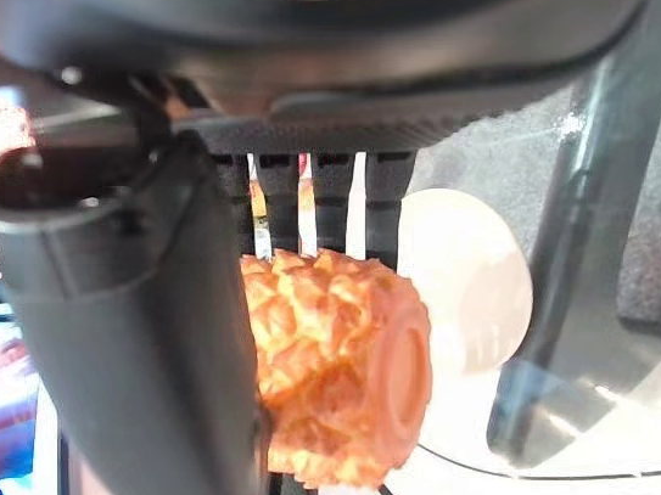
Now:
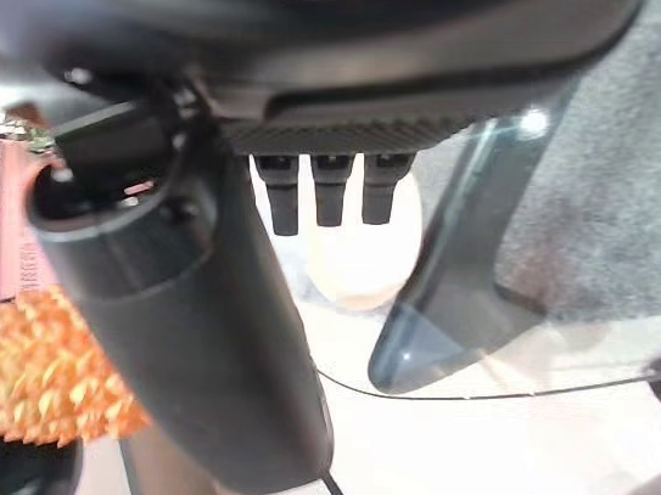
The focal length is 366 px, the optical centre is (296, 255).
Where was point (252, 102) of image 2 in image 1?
on the gripper
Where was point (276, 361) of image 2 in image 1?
on the gripper
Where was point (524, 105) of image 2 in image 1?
on the gripper
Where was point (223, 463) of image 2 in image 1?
on the gripper
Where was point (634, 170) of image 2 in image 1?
out of view
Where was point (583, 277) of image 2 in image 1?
out of view
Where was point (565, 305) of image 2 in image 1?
out of view
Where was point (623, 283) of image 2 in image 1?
out of view
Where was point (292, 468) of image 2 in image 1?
on the gripper
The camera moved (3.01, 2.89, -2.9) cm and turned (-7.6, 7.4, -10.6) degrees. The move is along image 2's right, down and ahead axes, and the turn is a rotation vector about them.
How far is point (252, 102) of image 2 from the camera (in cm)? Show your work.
Match in image 1: it moves with the camera, so can't triangulate
Depth by eye ≈ 5.8 cm
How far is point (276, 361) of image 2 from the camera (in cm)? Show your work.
Match in image 1: it moves with the camera, so can't triangulate
Depth by eye ≈ 7.0 cm
